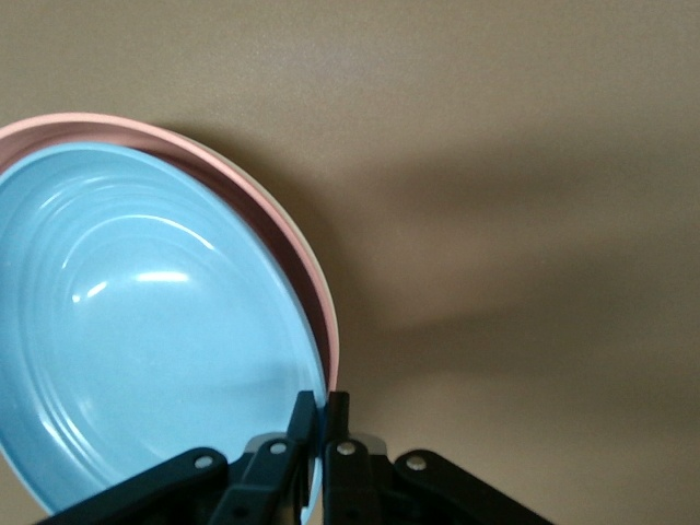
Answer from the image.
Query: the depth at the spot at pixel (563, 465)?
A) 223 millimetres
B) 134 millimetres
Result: A)
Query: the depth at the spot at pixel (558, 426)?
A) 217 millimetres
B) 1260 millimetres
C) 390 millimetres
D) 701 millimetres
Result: A)
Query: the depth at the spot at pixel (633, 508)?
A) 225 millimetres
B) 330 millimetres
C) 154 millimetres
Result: A)
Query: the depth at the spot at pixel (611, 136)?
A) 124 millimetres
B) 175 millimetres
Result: B)
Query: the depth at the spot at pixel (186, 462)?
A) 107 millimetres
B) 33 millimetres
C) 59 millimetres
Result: A)
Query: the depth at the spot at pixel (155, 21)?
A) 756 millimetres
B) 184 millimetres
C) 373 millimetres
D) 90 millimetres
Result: B)
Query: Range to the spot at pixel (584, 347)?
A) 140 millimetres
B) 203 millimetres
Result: B)
